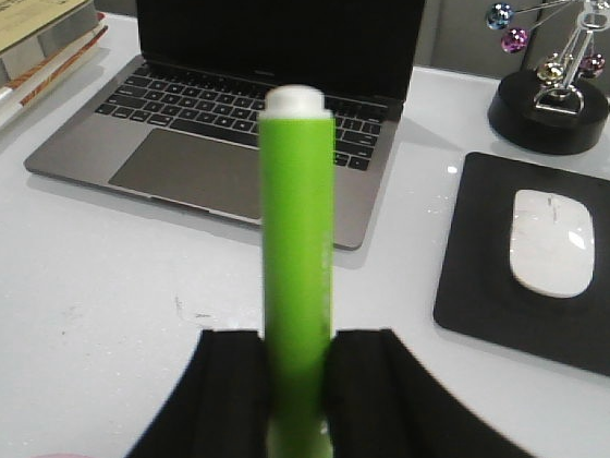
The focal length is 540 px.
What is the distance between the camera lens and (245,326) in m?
0.367

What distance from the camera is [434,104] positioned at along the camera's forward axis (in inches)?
22.42

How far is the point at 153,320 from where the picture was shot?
0.369 m

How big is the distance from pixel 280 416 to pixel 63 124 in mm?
471

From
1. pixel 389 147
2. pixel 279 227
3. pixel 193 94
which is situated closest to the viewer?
pixel 279 227

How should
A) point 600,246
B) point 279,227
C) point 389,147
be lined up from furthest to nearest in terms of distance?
1. point 389,147
2. point 600,246
3. point 279,227

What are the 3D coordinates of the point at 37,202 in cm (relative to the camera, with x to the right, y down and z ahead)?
(-22.4, -2.2, 44.6)

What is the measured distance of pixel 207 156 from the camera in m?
0.479

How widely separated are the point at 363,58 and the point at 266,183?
468mm

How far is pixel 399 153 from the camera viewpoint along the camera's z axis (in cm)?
51.0

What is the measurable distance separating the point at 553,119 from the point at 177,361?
394 mm

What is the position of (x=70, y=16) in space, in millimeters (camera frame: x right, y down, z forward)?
(-239, -215, 542)

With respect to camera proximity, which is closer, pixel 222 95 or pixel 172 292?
pixel 172 292

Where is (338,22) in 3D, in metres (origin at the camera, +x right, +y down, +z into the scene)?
(0.032, -0.200, 0.521)

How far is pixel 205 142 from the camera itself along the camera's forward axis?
1.617ft

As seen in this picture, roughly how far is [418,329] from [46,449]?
0.243 m

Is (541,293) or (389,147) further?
(389,147)

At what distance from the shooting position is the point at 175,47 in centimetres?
58.4

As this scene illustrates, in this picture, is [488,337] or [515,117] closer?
[488,337]

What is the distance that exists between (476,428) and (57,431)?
0.301m

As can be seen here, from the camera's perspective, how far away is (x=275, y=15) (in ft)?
1.751

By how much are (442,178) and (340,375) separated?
41.2 centimetres

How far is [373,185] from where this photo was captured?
0.460 metres
